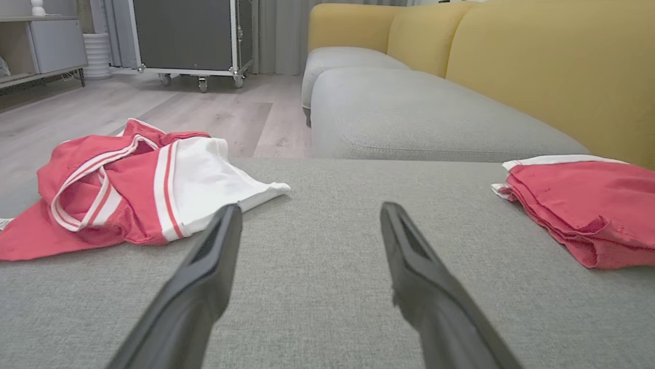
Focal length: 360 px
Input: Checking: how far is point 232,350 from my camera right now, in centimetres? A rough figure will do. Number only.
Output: 21
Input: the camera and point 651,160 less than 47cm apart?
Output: No.
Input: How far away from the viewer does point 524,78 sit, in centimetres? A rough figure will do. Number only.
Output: 110
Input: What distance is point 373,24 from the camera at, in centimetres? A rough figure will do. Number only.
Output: 274
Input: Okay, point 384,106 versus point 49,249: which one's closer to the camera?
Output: point 49,249
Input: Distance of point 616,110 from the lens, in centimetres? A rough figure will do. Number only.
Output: 77
